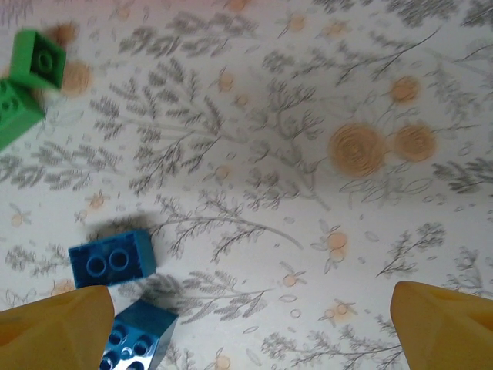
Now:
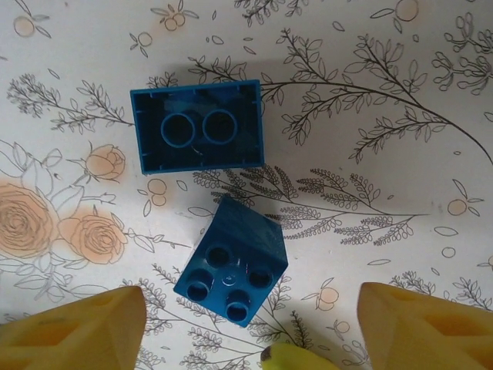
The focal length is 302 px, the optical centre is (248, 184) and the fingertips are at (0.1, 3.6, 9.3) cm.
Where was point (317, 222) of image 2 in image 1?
[201, 308]
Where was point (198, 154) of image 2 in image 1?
[109, 278]
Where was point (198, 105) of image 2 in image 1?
[105, 250]
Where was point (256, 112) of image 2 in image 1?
[136, 248]
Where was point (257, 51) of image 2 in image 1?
[144, 209]
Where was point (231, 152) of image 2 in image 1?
[126, 273]
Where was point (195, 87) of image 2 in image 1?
[102, 241]
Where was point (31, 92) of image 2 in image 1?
[18, 256]
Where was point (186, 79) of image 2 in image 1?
[107, 232]
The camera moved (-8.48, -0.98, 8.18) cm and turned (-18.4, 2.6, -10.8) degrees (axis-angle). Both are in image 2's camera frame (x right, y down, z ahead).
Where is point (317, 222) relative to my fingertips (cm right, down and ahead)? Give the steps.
Same point in image 1: (201, 308)
Lens distortion: small
Without the rotation = (201, 308) rotated by (18.4, -2.6, 10.8) degrees = (178, 195)
Parallax in x = 178 - 317 = -139 px
Pixels from centre = 178 - 248 = -70 px
Depth = (focal length × move right - pixels from centre × move ahead) / parallax = (302 × (-8.48) - (-70) × 8.18) / (-139) = (-2560.96 - (-572.6)) / (-139) = -1988.36 / (-139) = 14.3 cm
Right of the camera = (x - centre x) × depth / focal length = (317 - 248) × 14.3 / 302 = 3.3 cm
Down from the camera = (y - centre y) × depth / focal length = (222 - 184) × 14.3 / 302 = 1.8 cm
Offset = (right, down, depth) - fingertips = (3.3, 1.8, 14.3) - (0.1, 3.6, 9.3) = (3.2, -1.8, 5.0) cm
Between the fingers? no
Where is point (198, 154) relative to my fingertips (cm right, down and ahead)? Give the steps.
Same point in image 1: (109, 278)
Lens distortion: small
Without the rotation = (109, 278) rotated by (18.4, -2.6, 10.8) degrees = (91, 151)
Parallax in x = 91 - 198 = -107 px
Pixels from centre = 91 - 248 = -157 px
Depth = (focal length × move right - pixels from centre × move ahead) / parallax = (302 × (-8.48) - (-157) × 8.18) / (-107) = (-2560.96 - (-1284.26)) / (-107) = -1276.7 / (-107) = 11.9 cm
Right of the camera = (x - centre x) × depth / focal length = (198 - 248) × 11.9 / 302 = -2.0 cm
Down from the camera = (y - centre y) × depth / focal length = (154 - 184) × 11.9 / 302 = -1.2 cm
Offset = (right, down, depth) - fingertips = (-2.0, -1.2, 11.9) - (0.1, 3.6, 9.3) = (-2.1, -4.8, 2.6) cm
Between the fingers? no
